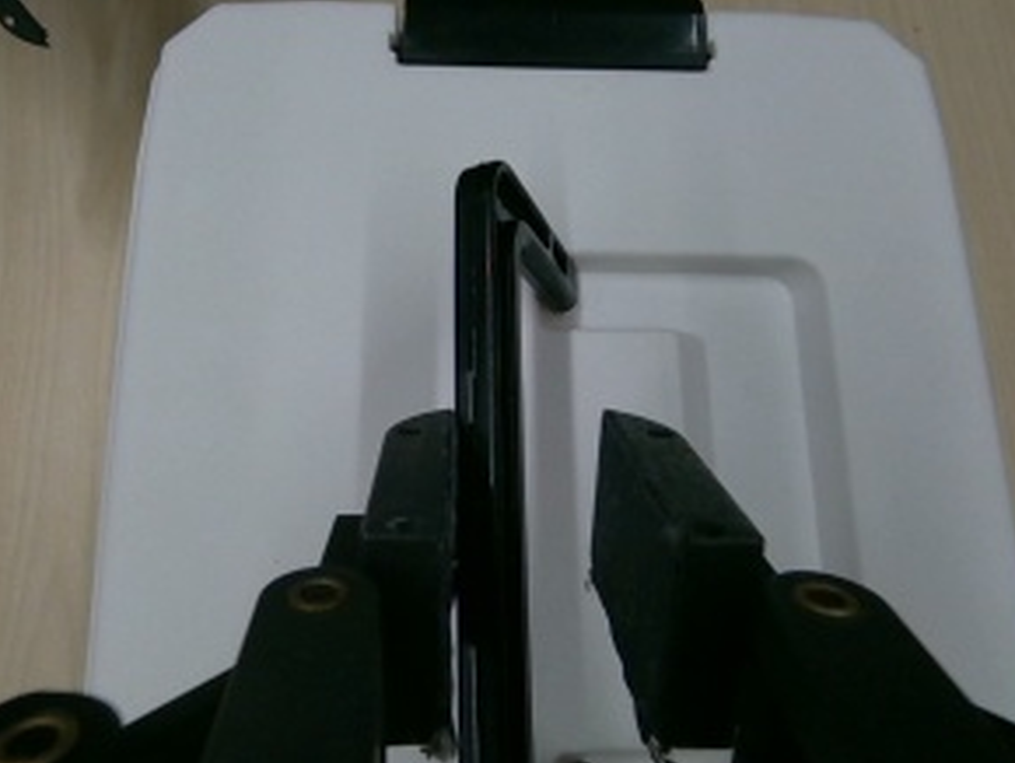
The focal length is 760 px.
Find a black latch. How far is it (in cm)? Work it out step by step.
Pixel: (579, 33)
Endpoints: (400, 33), (705, 33)
Size in the image = 705 - 400 = 305 px
Actual size: about 7.1 cm
Distance = focal length * actual size / size in the image = 760 * 7.1 / 305 = 17.7 cm
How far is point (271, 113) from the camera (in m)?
0.172
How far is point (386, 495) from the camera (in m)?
0.085
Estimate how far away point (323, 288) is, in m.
0.163
